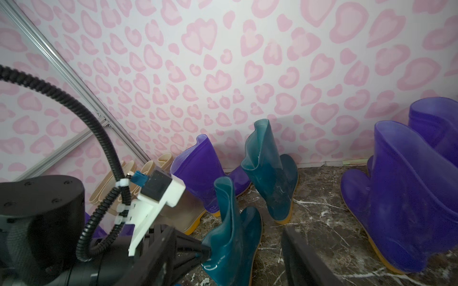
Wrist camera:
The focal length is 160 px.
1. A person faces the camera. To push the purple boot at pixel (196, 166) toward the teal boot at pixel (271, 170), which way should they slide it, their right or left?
Left
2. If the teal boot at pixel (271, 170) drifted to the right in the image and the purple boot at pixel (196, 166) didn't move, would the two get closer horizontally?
No
